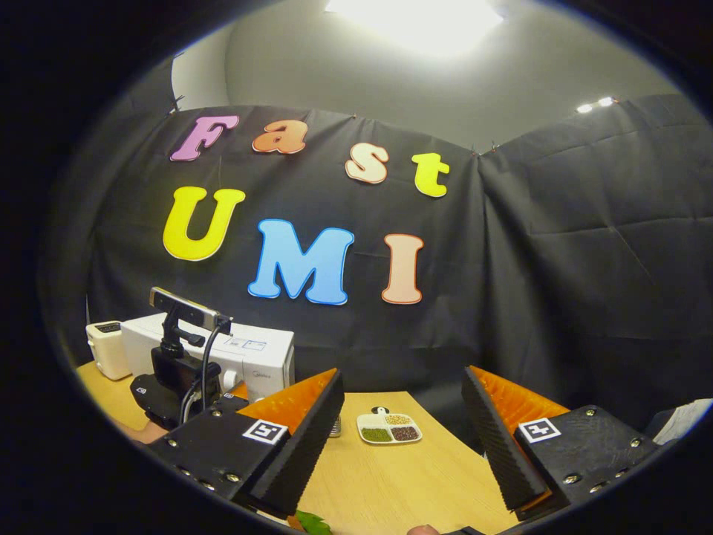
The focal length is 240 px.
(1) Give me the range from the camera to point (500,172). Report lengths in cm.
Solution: Point (500,172) sits about 92.0 cm away.
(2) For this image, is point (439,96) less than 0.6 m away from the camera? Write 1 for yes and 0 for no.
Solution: 0
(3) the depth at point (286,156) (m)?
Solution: Roughly 0.875 m.
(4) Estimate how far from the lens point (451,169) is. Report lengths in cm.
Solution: 105.3 cm, roughly.
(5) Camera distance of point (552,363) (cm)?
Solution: About 55.3 cm.
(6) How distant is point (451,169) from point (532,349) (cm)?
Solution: 101.7 cm or so.
